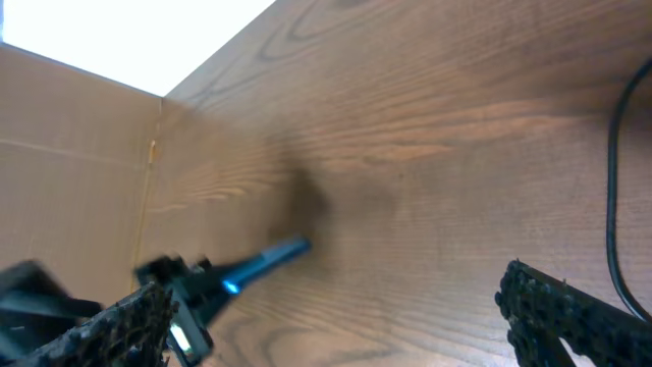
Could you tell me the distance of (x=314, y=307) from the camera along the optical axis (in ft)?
1.259

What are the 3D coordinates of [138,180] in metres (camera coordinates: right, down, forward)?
(-0.495, -0.002, 0.880)

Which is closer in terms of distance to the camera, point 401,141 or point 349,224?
point 401,141

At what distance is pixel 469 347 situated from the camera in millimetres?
259

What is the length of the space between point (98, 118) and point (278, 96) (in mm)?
595

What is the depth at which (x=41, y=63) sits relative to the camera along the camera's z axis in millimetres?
772

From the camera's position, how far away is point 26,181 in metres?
0.721

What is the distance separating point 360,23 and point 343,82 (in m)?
0.077

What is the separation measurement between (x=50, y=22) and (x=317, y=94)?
0.640 metres

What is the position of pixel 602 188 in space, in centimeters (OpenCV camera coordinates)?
(18.8, 0.4, 21.9)

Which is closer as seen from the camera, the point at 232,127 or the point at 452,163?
the point at 452,163

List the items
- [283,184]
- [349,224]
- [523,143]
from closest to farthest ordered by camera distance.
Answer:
[523,143] < [349,224] < [283,184]

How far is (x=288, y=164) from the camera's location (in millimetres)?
468

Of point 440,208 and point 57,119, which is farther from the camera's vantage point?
point 57,119

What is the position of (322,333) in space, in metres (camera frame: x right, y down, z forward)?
(-0.001, 0.170, 0.367)

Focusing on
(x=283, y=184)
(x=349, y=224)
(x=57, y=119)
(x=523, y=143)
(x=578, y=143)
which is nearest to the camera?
(x=578, y=143)

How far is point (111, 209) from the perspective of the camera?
0.827m

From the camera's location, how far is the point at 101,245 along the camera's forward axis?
2.631ft

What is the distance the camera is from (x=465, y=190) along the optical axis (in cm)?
28.5

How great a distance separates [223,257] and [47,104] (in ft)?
2.006

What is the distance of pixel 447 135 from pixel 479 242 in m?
0.101

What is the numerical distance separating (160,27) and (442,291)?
0.723 meters

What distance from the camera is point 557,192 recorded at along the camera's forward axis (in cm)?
23.7
